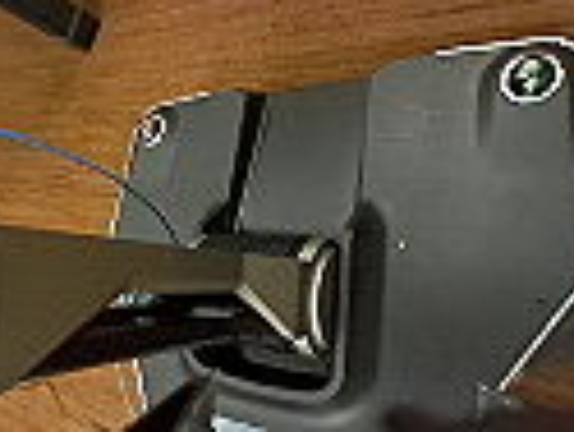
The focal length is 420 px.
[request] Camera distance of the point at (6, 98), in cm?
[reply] 116.2
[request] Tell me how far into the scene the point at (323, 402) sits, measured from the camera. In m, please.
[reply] 0.435
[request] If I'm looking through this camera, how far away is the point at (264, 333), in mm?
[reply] 394
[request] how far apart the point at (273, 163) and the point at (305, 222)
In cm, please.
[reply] 11.4
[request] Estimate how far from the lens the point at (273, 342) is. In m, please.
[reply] 0.414
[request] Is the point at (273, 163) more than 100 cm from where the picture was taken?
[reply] no
